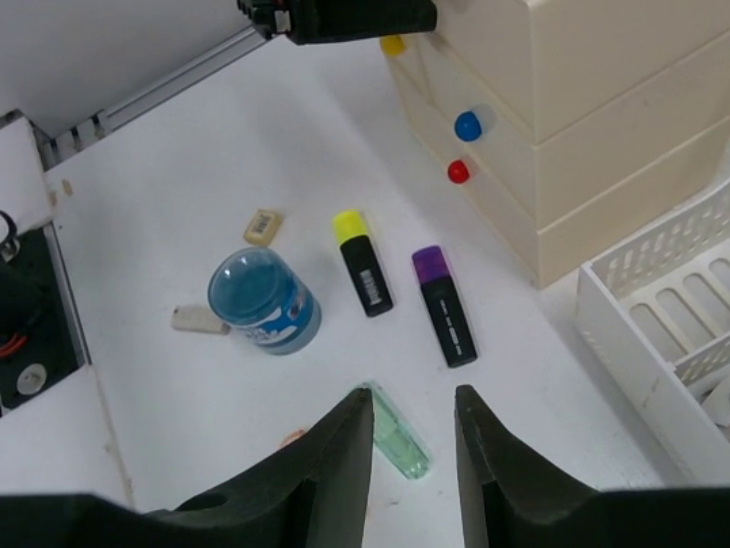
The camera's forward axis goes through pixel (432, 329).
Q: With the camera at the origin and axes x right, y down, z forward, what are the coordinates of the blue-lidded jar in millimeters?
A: [-130, -25, 395]
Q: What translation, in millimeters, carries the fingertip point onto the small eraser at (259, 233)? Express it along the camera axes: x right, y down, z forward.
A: [-154, -107, 344]
